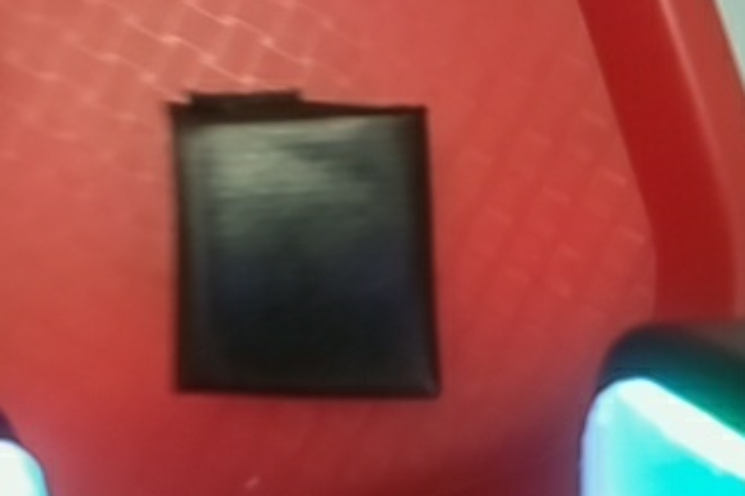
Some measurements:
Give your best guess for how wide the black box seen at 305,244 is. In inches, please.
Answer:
Roughly 1.6 inches.
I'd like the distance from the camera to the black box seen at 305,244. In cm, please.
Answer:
Roughly 11.5 centimetres.
